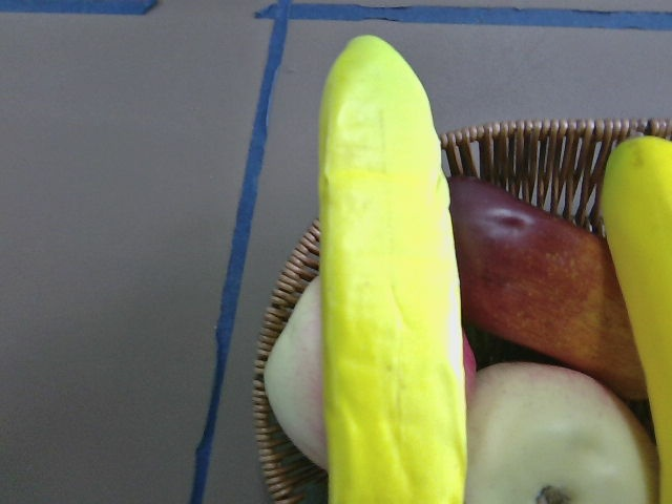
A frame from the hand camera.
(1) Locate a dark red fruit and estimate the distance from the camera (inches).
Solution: (x=536, y=282), 7 in
